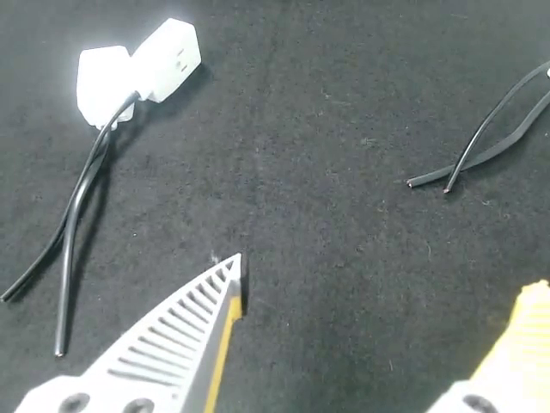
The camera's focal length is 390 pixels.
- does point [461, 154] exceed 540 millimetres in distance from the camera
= no
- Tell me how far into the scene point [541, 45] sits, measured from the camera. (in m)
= 0.267
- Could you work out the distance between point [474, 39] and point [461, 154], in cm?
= 11.1
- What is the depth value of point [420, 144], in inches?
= 8.9
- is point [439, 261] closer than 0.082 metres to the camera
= no
